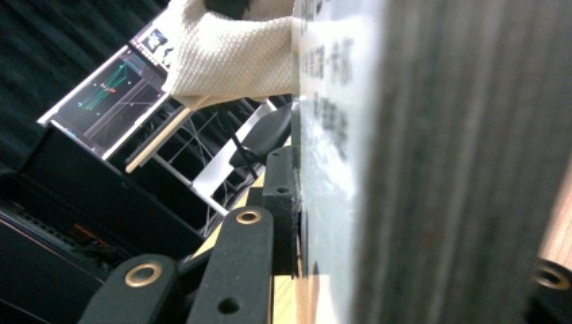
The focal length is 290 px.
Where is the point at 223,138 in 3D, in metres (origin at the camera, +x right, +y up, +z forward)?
(-0.464, 0.179, 2.173)

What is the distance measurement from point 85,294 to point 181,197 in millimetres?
787

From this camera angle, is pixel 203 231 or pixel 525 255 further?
pixel 203 231

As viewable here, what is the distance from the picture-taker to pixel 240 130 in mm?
1991

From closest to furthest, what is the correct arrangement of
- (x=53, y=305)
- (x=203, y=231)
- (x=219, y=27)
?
(x=219, y=27), (x=53, y=305), (x=203, y=231)

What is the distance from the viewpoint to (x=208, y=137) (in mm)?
2116

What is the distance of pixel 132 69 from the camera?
1.71m

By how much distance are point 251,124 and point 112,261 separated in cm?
120.5

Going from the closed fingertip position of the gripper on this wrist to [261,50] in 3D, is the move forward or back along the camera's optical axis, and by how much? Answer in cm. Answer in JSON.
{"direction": "forward", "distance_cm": 7.0}

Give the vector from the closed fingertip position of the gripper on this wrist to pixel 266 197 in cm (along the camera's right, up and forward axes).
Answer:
(-1.6, -0.4, -2.0)

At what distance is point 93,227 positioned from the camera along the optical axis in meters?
1.77

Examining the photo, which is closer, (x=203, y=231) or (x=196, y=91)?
(x=196, y=91)

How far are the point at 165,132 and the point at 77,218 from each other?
83.9 centimetres

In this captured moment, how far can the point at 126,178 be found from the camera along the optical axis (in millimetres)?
1507

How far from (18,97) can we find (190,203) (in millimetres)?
1133

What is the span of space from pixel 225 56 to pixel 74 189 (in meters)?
1.83

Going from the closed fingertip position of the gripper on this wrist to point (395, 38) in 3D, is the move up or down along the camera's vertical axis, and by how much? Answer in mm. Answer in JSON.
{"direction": "up", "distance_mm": 24}

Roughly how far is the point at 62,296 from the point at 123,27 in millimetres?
1547

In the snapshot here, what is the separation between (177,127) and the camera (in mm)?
1447

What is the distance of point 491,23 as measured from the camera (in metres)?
0.04

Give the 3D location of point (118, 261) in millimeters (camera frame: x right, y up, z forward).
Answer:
(-1028, -605, 1782)

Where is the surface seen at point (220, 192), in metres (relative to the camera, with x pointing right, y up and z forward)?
(-0.480, -0.219, 2.156)

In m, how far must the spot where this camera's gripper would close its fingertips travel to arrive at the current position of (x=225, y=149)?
1.96

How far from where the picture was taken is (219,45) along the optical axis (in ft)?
0.60

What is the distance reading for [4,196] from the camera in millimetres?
1572

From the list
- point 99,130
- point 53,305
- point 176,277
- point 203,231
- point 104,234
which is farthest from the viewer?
point 203,231

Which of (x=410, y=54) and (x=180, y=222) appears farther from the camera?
(x=180, y=222)
